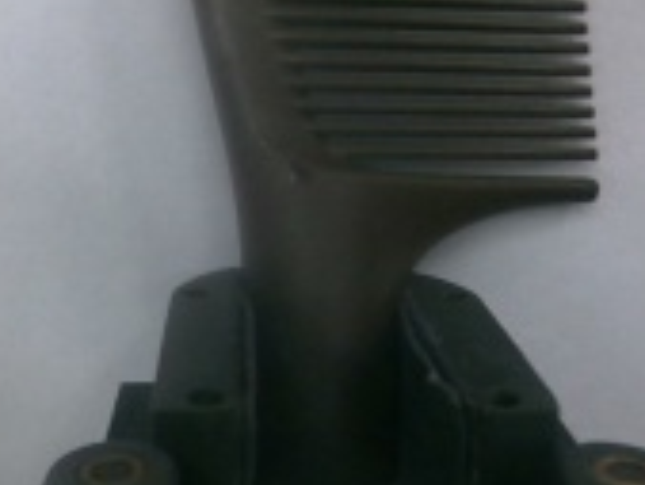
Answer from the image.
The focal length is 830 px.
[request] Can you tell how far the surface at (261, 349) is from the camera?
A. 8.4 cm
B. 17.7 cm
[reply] A. 8.4 cm
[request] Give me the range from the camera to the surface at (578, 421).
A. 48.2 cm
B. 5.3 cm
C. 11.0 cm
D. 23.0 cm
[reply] C. 11.0 cm
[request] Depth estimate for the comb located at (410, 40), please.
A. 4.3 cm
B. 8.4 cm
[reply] B. 8.4 cm
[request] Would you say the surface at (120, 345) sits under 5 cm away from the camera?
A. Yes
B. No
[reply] B. No
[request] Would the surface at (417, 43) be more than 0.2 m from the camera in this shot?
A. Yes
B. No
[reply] B. No
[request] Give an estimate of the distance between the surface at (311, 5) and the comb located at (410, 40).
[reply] 1.0 cm
